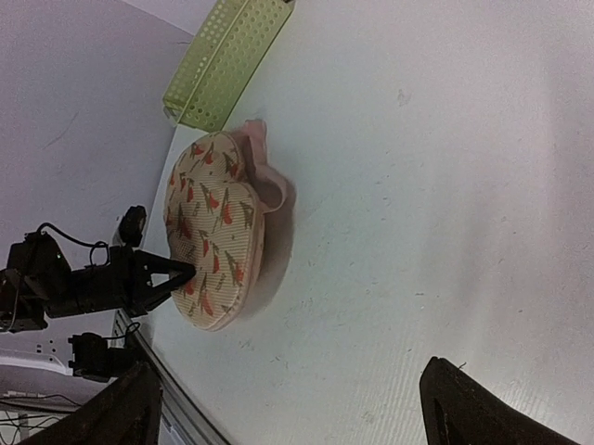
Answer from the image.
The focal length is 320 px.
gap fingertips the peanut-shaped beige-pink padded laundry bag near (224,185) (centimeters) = 29.7
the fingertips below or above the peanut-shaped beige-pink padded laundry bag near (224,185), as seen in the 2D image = below
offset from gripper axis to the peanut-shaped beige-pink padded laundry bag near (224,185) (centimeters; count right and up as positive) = -7.7, -3.3
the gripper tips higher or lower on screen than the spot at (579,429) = higher
